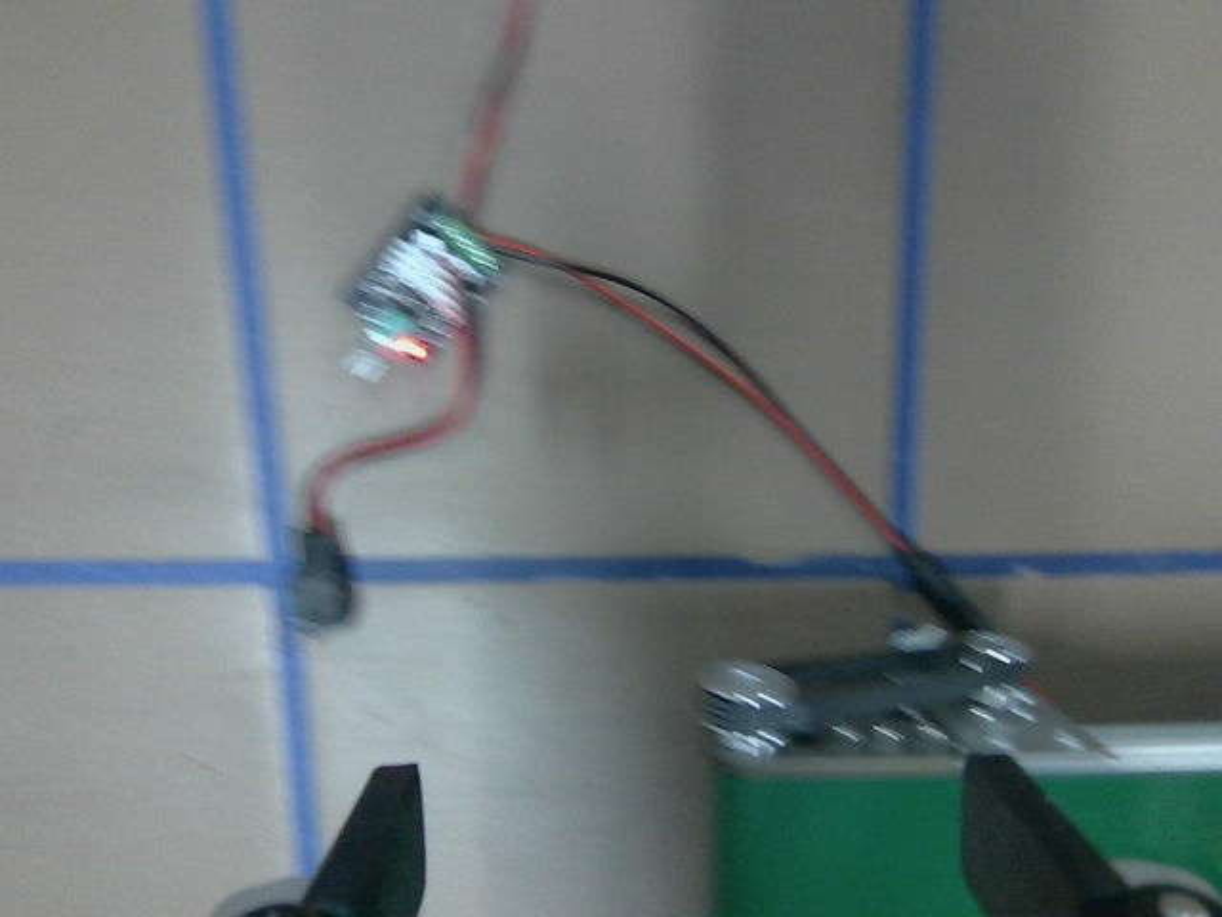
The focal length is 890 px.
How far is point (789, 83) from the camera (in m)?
0.316
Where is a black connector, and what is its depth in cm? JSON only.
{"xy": [325, 602], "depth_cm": 32.3}
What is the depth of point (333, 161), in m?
0.307
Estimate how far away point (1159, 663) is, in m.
0.372
